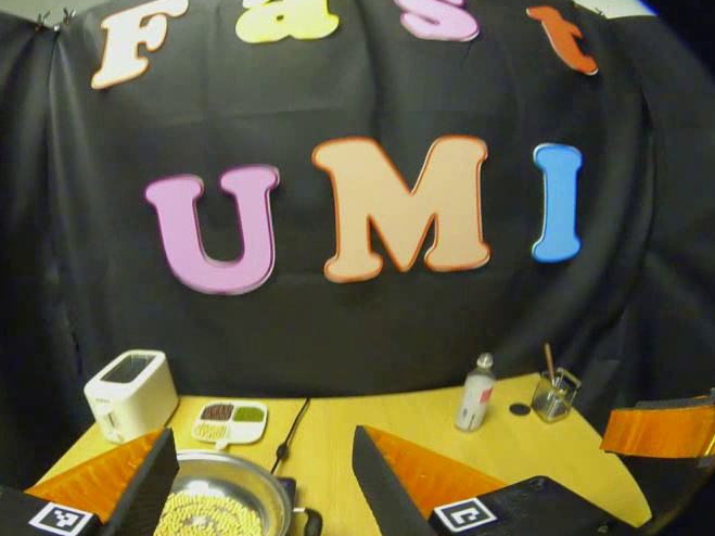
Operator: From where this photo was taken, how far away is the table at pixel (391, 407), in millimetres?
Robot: Approximately 711 millimetres.
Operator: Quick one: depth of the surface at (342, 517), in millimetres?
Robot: I'd say 401 millimetres.
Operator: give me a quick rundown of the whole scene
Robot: A gripper with orange-lined fingers is over a light wood table holding a metal pan of small yellow pieces, a white appliance, a divided white tray, a bottle and a clear container with a stick in it. Behind the table is a black cloth backdrop with large colourful letters reading "Fast UMI".
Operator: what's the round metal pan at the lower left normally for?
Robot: Cooking food
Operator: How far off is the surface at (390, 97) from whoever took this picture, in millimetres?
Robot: It's roughly 612 millimetres from the lens.
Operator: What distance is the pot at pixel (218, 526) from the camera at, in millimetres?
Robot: Estimated at 324 millimetres.
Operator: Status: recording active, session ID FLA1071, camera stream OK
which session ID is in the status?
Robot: FLA1071
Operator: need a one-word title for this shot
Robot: Tabletop
